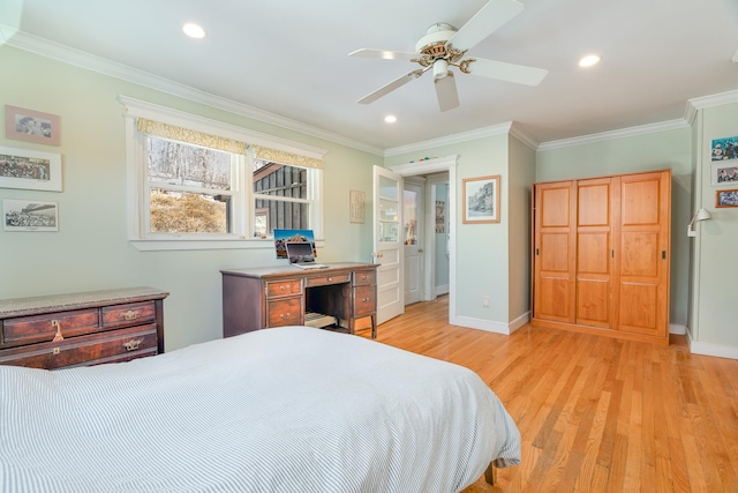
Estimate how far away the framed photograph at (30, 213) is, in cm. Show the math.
Endpoints: (3, 214), (58, 216)
Actual span ≈ 35.5 cm
Apparent span = √((58 - 3)² + (216 - 214)²) = 55 px
Focal length ≈ 330 px
Distance from the camera = focal length × actual span / apparent span = 330 × 35.5 / 55 = 213.0 cm
